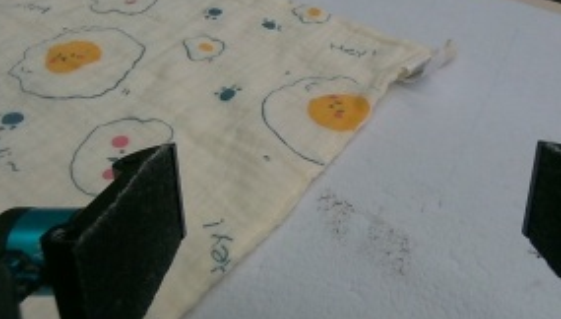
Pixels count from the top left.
In this photo, does the spot at pixel (402,144) lie less than 50cm from the point the shot was taken from? Reply YES or NO.
YES
Compute the depth of the spot at pixel (390,197) in camera coordinates. Give it in centimeters. Answer in a sentence.
In this image, the depth of the spot at pixel (390,197) is roughly 20.4cm.
Give an estimate of the distance between the spot at pixel (264,24) and the cloth at (89,81). Give it in centimeters. Answer in a sentence.
A string stretched from the spot at pixel (264,24) to the cloth at (89,81) would measure 12.7cm.
Determine the distance from the spot at pixel (479,48) to the spot at pixel (58,54). Give it in centimeters. Answer in a sentence.
The real-world distance between the spot at pixel (479,48) and the spot at pixel (58,54) is approximately 28.9cm.
Does the spot at pixel (187,229) lie farther from the camera than the cloth at (89,81)? Reply YES or NO.
NO
